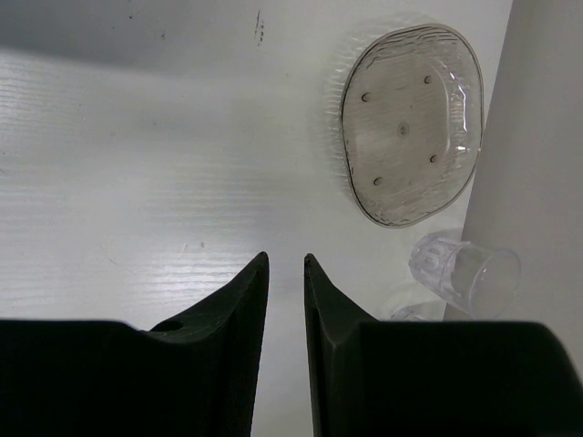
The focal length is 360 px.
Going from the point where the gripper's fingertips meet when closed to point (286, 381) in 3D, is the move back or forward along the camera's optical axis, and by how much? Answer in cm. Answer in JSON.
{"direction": "back", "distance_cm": 9.7}

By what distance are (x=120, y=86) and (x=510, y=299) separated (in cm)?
33.0

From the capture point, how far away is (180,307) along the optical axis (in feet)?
0.763

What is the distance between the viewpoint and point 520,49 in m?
0.322

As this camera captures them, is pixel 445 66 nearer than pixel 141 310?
No

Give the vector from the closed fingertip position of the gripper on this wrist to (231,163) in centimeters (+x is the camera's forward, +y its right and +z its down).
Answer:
(7.6, -3.7, -5.2)

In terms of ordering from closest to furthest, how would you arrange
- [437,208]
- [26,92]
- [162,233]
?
[26,92] < [162,233] < [437,208]

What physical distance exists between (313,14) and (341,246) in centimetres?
16.5

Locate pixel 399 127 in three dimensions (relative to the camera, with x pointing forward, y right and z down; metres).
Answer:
(0.283, 0.079, -0.070)

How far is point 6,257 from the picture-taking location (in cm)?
18.1

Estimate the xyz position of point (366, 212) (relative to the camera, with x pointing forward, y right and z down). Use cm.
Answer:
(27.5, 5.2, -0.3)

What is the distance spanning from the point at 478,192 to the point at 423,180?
0.261 ft

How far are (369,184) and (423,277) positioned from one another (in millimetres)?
108

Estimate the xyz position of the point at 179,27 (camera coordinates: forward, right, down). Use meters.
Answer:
(0.193, -0.065, -0.103)

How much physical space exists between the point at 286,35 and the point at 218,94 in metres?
0.058

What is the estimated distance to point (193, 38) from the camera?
198 millimetres

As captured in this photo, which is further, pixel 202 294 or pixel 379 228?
pixel 379 228

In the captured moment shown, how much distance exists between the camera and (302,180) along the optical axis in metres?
0.253

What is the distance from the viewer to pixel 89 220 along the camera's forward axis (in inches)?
7.69

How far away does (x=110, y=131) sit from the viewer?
189mm

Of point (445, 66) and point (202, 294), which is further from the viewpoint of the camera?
point (445, 66)

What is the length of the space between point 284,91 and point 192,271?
0.429 feet

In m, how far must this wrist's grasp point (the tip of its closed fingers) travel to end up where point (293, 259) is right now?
0.117

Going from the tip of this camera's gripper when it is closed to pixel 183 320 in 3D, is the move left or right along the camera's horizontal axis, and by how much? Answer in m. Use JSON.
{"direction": "left", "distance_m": 0.019}

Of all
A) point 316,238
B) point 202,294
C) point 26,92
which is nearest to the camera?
point 26,92

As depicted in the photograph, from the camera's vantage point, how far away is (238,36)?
8.23 inches

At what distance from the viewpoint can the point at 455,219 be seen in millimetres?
343
